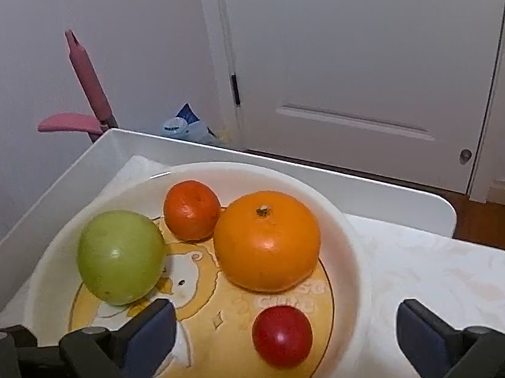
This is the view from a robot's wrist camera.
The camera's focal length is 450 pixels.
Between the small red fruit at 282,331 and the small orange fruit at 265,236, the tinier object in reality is the small red fruit.
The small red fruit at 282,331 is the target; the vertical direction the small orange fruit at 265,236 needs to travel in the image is down.
